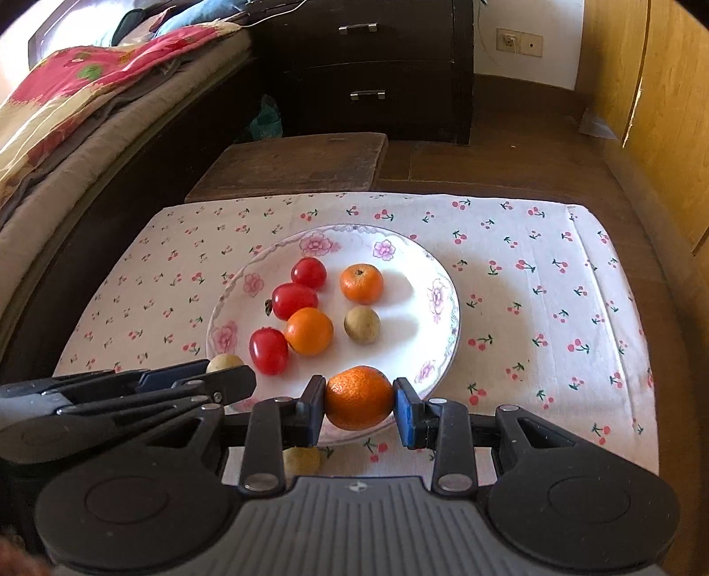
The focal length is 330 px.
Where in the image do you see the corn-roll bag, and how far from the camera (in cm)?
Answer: Can't see any corn-roll bag
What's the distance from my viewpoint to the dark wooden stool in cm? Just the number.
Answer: 41.9
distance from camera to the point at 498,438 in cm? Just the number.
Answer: 8.1
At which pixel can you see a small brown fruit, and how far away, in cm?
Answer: 361,325, 22.9 centimetres
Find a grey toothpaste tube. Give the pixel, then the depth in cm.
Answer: Not in view
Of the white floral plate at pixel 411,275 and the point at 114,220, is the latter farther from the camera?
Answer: Yes
